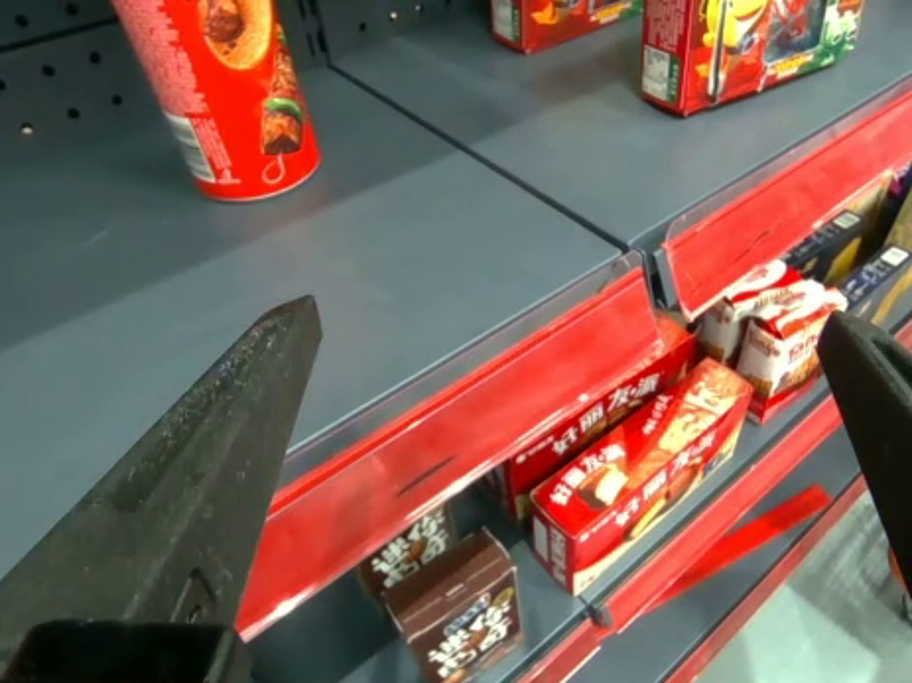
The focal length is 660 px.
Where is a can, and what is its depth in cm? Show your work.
Position in the image: (209, 42)
Opposite edges: (162, 109), (292, 63)
Size in the image = √((292 − 162)² + (109 − 63)²) = 138 px
True size ≈ 6.2 cm
Depth = focal length × true size / size in the image = 660 × 6.2 / 138 = 29.7 cm
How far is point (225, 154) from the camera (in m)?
0.308
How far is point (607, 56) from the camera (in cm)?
43.0
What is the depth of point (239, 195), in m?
0.326
